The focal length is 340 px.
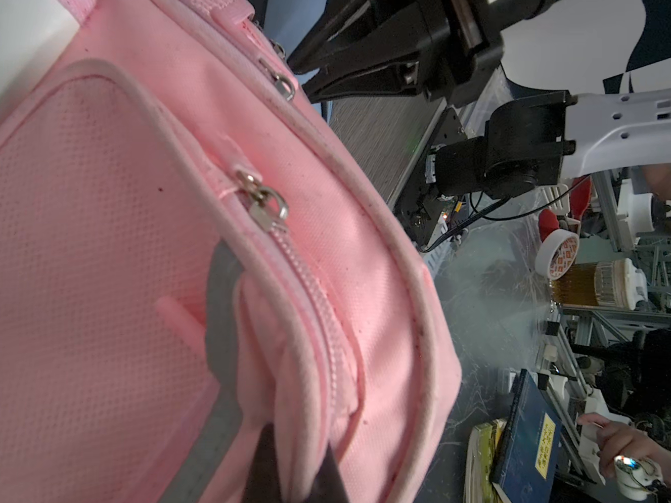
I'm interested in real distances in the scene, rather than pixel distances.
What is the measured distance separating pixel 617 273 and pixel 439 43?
2.322 feet

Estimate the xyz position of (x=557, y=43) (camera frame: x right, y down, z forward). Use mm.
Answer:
(353, -314, 606)

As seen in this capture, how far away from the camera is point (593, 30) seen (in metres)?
0.574

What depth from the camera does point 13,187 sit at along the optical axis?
9.1 cm

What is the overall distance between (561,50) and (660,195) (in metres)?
0.787

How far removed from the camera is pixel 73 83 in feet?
0.316

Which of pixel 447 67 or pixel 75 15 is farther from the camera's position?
pixel 447 67

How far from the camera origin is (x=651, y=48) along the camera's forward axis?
566 millimetres

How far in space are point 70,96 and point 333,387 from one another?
4.42 inches

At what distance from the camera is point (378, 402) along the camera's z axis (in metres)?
0.097

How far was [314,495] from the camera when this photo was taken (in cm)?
6.9

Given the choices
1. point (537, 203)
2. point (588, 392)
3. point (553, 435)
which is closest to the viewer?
point (553, 435)

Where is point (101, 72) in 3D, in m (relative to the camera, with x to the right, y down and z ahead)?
(-0.073, -0.052, 0.096)

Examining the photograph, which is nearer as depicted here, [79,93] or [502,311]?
[79,93]

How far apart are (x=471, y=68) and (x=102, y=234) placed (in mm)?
181

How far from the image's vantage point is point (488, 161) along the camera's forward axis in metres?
0.404

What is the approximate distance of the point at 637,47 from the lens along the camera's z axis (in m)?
0.570

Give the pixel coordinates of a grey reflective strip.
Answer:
(218,363)
